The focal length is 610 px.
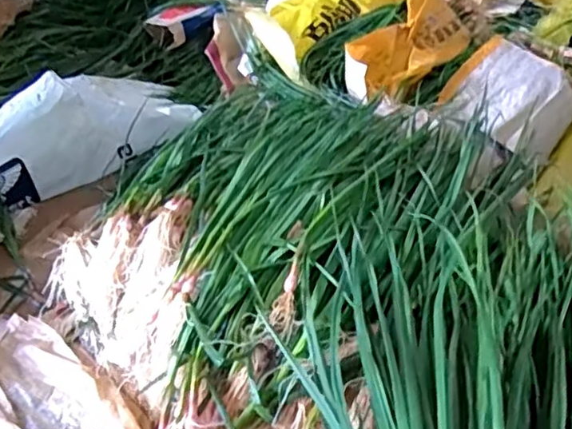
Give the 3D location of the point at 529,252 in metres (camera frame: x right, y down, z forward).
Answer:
(0.283, 0.045, 0.725)

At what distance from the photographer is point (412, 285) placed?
0.678 meters

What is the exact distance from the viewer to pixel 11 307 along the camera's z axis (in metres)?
1.009

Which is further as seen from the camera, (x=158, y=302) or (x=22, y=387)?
(x=22, y=387)

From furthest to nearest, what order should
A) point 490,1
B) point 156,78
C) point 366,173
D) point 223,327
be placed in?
point 490,1, point 156,78, point 366,173, point 223,327

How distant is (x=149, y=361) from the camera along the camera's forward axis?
0.695 meters

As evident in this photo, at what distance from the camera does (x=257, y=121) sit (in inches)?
40.70

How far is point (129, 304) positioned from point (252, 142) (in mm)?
337

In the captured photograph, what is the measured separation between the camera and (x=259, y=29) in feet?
4.431

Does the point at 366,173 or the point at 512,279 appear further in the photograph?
the point at 366,173

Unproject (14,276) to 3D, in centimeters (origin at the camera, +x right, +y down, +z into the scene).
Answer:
(-49.9, 11.5, 110.0)

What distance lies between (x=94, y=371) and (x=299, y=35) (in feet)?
2.846

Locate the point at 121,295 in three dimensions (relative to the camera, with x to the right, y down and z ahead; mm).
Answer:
(-220, 108, 805)

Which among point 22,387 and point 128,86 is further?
point 128,86

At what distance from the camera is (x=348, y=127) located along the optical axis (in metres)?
0.927

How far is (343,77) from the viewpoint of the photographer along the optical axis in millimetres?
1220

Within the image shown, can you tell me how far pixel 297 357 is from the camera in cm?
61.8

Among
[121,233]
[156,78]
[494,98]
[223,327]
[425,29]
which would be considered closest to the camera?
[223,327]

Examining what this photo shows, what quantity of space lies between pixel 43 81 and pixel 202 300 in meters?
0.756

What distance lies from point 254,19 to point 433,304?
0.911m

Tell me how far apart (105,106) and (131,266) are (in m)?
0.567

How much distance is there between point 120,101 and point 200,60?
0.275 metres

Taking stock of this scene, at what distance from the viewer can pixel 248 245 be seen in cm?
72.1
